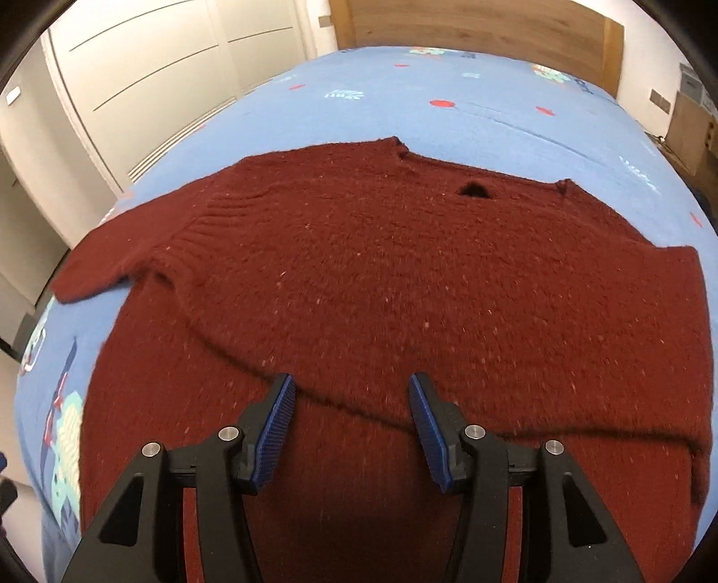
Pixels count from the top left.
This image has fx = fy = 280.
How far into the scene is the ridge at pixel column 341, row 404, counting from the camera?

4.7 inches.

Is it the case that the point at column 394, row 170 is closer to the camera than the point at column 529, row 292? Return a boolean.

False

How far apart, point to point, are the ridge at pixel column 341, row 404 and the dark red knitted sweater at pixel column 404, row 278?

2.8 inches.

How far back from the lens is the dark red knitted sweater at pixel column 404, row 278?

5.6 inches.

